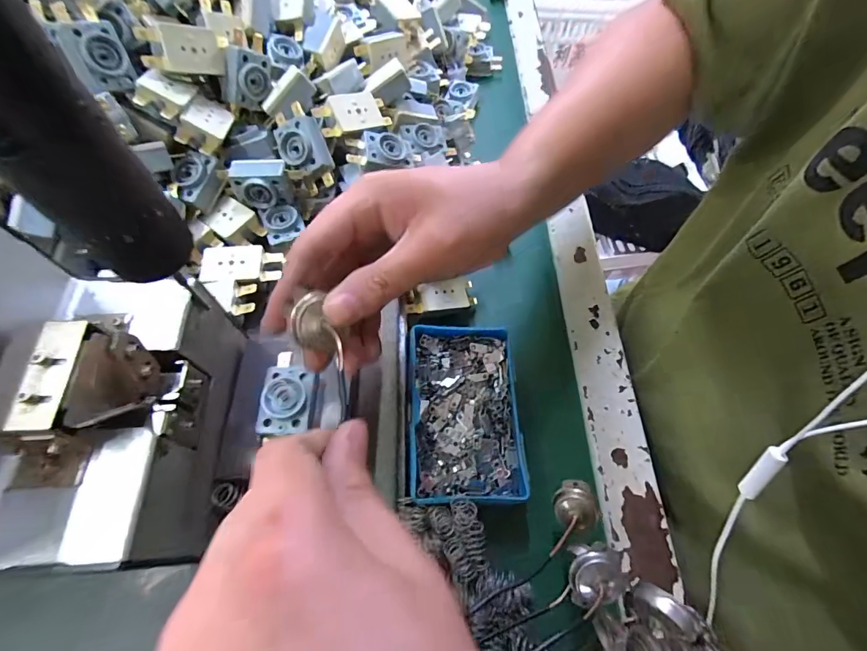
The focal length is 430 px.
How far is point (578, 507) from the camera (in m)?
0.247
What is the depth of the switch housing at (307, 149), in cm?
30.3
